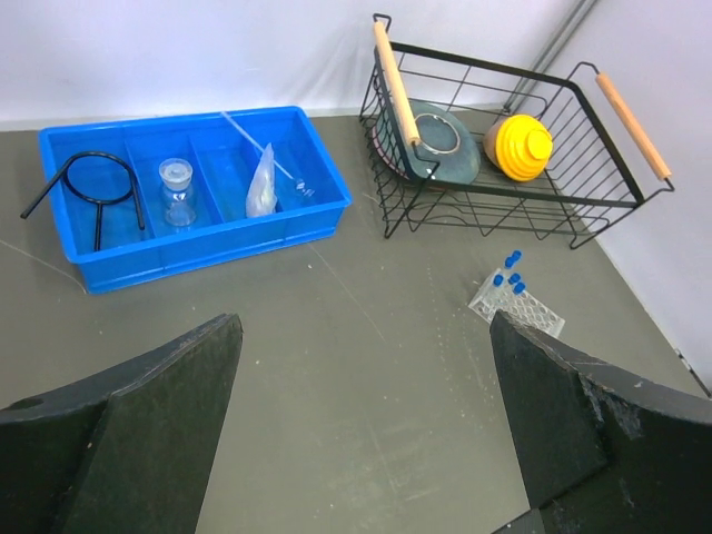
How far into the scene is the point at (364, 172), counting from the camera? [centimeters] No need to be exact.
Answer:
roughly 76cm
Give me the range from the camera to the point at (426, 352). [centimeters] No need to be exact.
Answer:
roughly 62cm
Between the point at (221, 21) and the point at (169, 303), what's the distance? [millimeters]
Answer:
roughly 409mm
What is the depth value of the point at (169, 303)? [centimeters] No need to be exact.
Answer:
roughly 54cm
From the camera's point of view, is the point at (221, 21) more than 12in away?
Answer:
yep
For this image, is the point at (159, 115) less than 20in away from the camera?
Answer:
nope
